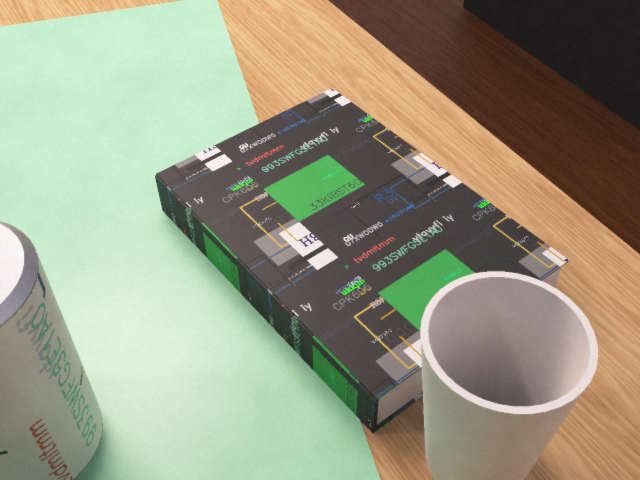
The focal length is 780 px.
**Which is nearest the camera out of the surface at x=589, y=113 and the book at x=344, y=241? Reply in plain English.**
It's the book at x=344, y=241.

**How far is the cup at x=503, y=364 from where the picture was taken in cm? Reply in plain English.**
Its depth is about 35.2 centimetres.

**What distance separates the surface at x=431, y=149 from the camera in cm? Reply in plain English.**
Roughly 52.1 centimetres from the viewpoint.

**Determine the distance from the book at x=344, y=241 to the surface at x=217, y=458. Use cm. Reply in plain English.**
Roughly 13.0 centimetres in a straight line.

**The surface at x=393, y=161 is further than the surface at x=217, y=458 by how much in cm? Reply in plain English.**
About 9.8 centimetres further away.

**Checking: how far is the surface at x=88, y=438 from my camera right now in cm? Reply in plain English.**
Approximately 35.6 centimetres.

